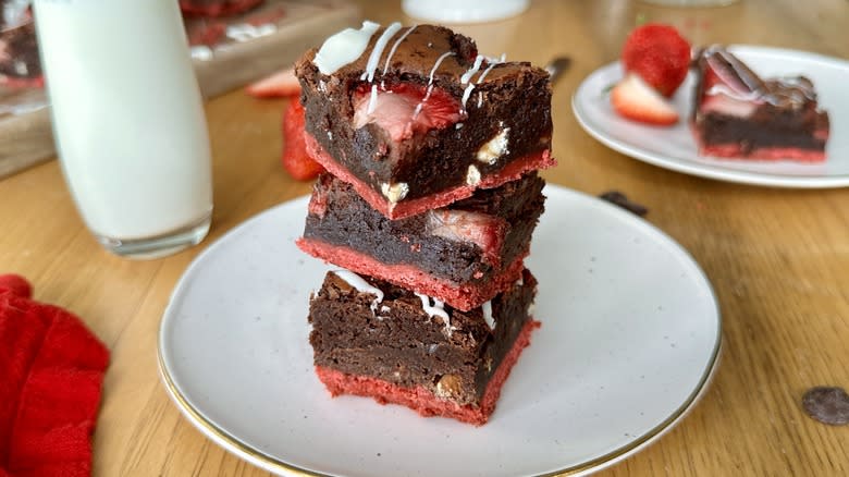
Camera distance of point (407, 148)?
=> I'd estimate 28.1 centimeters.
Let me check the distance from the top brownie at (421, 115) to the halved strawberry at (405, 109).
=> My estimate is 0.4 centimeters.
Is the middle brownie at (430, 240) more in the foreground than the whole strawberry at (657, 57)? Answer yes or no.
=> yes
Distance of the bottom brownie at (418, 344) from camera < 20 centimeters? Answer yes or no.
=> no
